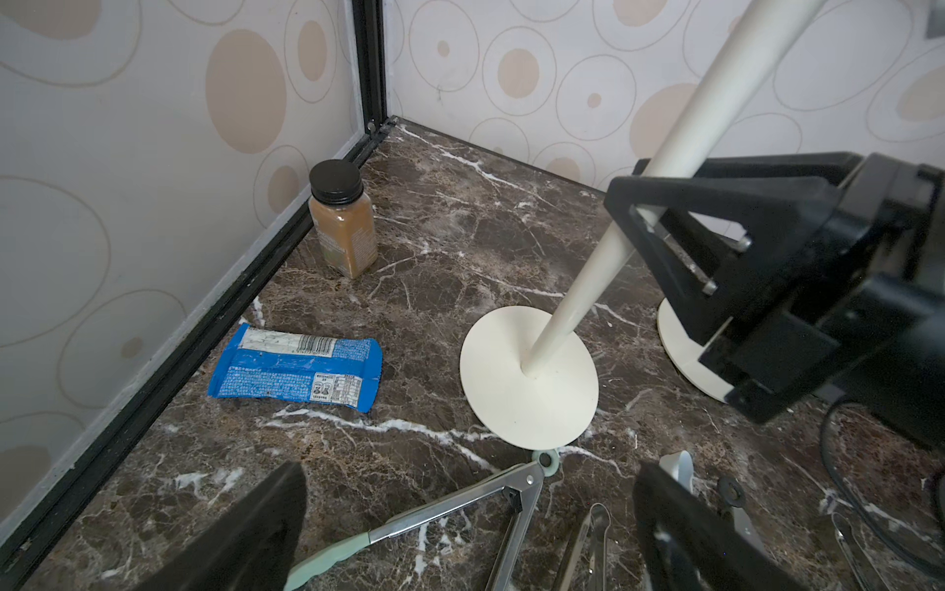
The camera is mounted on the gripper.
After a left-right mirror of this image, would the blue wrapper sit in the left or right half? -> right
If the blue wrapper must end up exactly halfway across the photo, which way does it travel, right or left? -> right
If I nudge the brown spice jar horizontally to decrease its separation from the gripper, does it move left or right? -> right
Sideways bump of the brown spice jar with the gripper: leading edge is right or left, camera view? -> left
